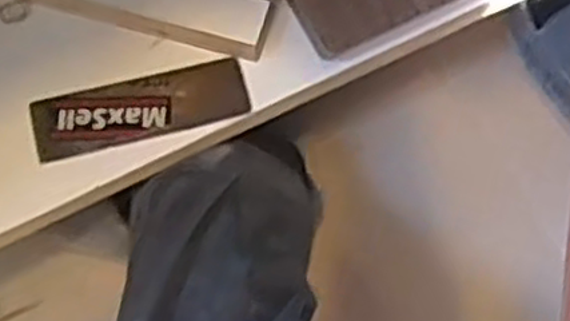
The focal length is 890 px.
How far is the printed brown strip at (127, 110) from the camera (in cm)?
56.4
